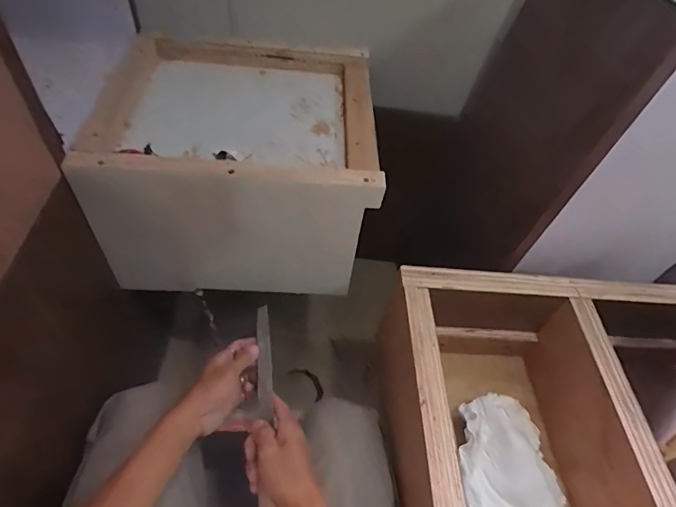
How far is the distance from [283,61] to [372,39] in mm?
264

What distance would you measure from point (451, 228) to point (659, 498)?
2.184 feet

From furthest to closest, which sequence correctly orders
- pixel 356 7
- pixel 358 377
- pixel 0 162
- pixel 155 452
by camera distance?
pixel 358 377, pixel 356 7, pixel 155 452, pixel 0 162

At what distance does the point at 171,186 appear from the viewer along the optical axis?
0.568 meters

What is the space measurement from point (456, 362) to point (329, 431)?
268 millimetres

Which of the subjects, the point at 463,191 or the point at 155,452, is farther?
the point at 463,191

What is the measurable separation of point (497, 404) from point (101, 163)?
63.5 cm

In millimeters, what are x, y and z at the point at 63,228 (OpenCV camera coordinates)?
(-391, -35, 623)

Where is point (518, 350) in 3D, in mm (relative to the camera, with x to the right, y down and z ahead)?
(296, 158, 720)

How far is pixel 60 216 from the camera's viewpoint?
0.605 m

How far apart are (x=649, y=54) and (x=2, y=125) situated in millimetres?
640

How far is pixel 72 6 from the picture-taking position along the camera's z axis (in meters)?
0.619

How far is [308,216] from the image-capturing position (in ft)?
2.068

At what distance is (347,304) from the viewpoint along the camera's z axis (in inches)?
46.88

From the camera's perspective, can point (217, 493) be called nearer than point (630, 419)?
No

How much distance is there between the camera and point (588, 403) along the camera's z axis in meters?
0.610

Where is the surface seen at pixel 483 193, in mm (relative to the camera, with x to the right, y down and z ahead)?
(333, -136, 1006)

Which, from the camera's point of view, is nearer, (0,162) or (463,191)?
(0,162)

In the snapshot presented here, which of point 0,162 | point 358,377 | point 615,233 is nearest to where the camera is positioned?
point 0,162

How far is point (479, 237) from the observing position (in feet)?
3.496

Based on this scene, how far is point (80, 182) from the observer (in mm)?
546

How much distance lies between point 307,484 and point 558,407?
1.347 feet

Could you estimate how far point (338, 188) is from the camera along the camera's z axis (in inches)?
22.71
